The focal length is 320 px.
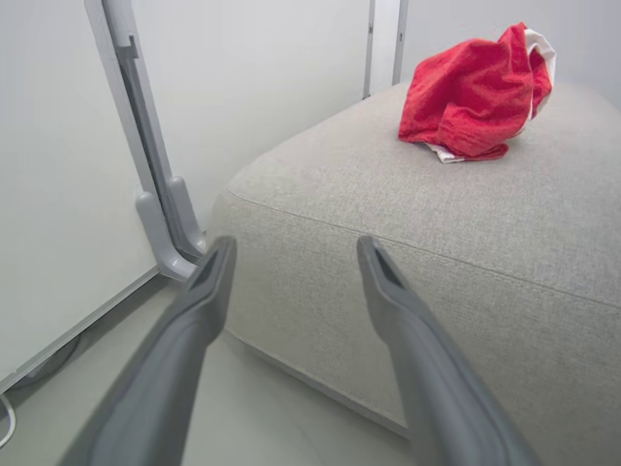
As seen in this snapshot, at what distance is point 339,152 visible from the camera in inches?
15.92

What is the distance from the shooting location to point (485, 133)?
1.062 feet

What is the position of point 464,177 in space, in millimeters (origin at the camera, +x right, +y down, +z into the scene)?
(158, -57, 322)

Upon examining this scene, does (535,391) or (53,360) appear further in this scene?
(53,360)

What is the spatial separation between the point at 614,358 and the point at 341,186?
25.8 centimetres

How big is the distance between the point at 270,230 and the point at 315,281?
0.07 meters

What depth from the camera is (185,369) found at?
67 millimetres

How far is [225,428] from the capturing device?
474 millimetres

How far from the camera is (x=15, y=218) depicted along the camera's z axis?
1.389ft

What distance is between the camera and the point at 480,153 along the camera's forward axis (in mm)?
339

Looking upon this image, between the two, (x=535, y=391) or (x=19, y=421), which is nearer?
(x=535, y=391)

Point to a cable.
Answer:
(13, 422)

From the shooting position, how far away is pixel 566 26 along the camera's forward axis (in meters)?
0.90

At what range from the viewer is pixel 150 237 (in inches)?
24.99

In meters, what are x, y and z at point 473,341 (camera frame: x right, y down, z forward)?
(0.133, 0.088, 0.258)

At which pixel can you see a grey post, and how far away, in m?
(157, 181), 0.641 m

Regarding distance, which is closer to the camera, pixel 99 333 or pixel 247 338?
pixel 247 338

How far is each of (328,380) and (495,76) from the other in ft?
1.27

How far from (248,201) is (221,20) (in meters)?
0.50
